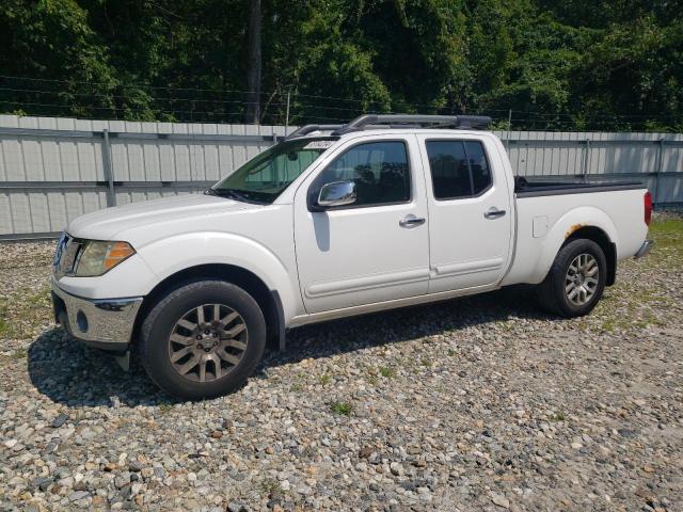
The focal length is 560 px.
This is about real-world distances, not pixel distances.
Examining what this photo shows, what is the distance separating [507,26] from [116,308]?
27.3 m

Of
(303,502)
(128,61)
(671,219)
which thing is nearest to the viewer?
(303,502)

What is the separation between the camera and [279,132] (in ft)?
35.1

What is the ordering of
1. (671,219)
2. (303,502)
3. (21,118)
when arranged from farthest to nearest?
(671,219) → (21,118) → (303,502)

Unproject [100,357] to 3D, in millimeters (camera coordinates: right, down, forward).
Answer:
(-1931, 818, 4453)

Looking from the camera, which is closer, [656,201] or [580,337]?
[580,337]

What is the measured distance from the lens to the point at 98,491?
2.86 m

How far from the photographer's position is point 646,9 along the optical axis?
25.2 metres

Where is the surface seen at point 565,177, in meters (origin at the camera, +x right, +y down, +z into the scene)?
(5.65, -1.98, 14.02)

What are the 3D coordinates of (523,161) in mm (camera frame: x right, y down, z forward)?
(4372, -2269, 13336)

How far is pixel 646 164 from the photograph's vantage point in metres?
14.5

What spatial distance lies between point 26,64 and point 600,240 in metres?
15.5

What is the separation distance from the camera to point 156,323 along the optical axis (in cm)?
353

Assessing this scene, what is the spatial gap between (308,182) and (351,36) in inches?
690

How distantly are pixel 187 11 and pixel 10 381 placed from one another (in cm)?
1767

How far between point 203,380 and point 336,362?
120cm

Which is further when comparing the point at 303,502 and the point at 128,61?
the point at 128,61

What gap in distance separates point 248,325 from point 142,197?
7.19 meters

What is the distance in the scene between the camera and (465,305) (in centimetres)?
607

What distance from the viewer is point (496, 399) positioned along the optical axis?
12.8 feet

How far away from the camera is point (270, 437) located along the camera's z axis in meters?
3.38

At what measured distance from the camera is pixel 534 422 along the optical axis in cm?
358

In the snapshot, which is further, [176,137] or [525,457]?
[176,137]
